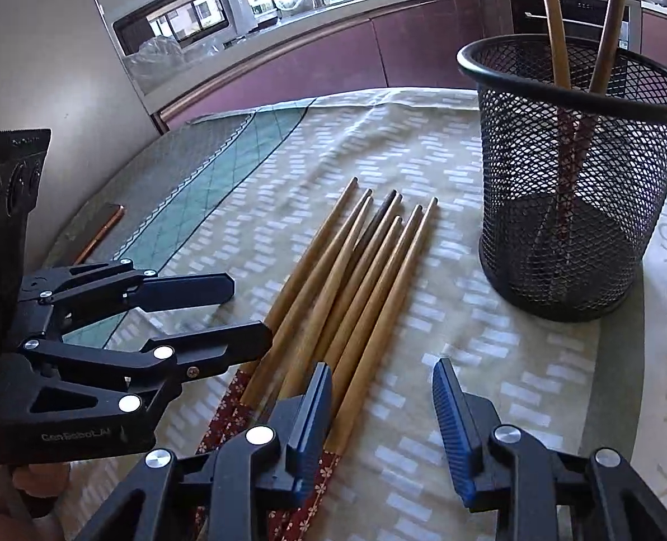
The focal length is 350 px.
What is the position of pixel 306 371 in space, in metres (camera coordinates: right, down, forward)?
(-0.012, 0.043, 0.142)

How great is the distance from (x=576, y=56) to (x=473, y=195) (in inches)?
4.05

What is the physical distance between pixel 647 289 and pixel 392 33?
3.890ft

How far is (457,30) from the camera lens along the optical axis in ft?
4.168

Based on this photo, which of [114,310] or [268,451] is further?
[114,310]

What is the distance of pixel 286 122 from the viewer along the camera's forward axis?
0.330 m

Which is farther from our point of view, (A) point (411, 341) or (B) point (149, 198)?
(B) point (149, 198)

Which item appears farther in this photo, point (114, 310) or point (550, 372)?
point (114, 310)

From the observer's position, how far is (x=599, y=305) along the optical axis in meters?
0.109

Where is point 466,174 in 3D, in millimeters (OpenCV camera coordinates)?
(82, -61, 199)

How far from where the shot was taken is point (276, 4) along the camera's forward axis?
44.46 inches

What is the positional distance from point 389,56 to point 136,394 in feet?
3.930

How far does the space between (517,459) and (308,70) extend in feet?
3.010

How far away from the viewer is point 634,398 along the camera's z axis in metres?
0.084

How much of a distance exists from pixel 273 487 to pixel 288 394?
0.068 meters

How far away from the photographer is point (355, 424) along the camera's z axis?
12.1cm

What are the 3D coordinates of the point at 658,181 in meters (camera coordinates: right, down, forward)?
(0.097, -0.029, 0.066)

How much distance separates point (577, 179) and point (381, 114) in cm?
22.3

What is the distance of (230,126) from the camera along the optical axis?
38.8cm

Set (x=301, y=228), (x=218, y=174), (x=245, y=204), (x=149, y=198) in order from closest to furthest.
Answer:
(x=301, y=228), (x=245, y=204), (x=218, y=174), (x=149, y=198)

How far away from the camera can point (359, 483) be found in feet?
0.347

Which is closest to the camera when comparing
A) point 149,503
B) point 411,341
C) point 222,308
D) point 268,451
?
point 149,503

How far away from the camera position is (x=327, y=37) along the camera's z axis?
778mm
